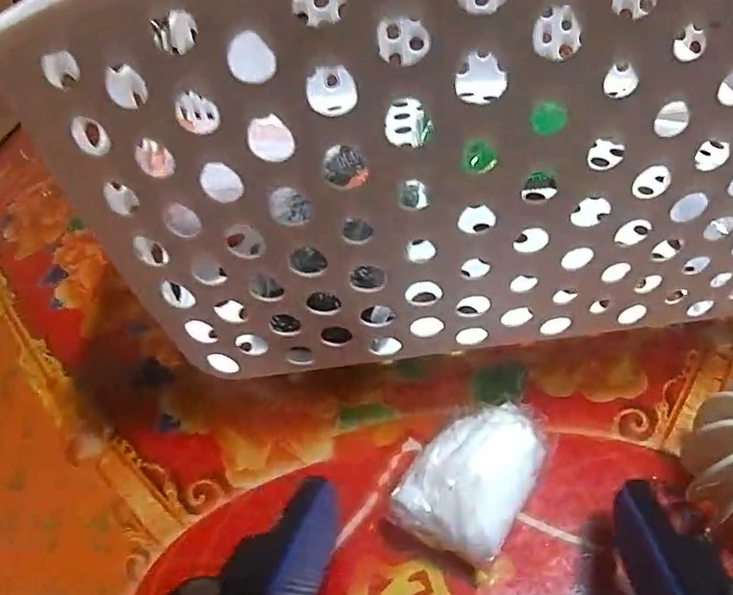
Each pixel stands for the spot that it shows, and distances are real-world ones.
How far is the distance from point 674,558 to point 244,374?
11.9cm

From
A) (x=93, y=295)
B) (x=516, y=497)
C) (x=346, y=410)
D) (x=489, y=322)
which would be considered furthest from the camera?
(x=93, y=295)

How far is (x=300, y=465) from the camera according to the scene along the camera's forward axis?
0.469ft

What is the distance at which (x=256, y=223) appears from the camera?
0.102 meters

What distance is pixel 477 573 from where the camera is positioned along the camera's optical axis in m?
0.114

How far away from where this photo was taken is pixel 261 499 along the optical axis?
0.451 ft

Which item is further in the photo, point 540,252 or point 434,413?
point 434,413

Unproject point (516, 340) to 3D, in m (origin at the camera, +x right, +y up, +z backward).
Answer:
(0.041, -0.011, -0.140)

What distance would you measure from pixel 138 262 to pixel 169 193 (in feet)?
0.079

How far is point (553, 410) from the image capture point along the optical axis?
0.141m

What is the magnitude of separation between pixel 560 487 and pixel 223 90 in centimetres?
12.0

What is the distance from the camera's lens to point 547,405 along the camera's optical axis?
143mm

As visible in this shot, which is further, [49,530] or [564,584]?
[49,530]

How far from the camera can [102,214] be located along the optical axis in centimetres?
10.0

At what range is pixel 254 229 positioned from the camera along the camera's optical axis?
0.104 meters

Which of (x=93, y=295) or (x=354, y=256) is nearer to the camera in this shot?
(x=354, y=256)

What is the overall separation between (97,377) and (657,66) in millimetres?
193

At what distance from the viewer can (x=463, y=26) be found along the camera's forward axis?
0.228 feet

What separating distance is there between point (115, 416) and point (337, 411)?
0.080 meters

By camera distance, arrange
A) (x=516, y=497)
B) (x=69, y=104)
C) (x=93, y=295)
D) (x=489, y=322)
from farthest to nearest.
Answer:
(x=93, y=295) > (x=489, y=322) > (x=516, y=497) > (x=69, y=104)

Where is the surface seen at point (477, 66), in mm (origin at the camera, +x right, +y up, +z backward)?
(16, 38, -79)

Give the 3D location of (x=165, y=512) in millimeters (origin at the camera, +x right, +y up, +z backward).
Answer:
(-61, -60, -139)

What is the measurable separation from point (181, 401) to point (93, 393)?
40 mm
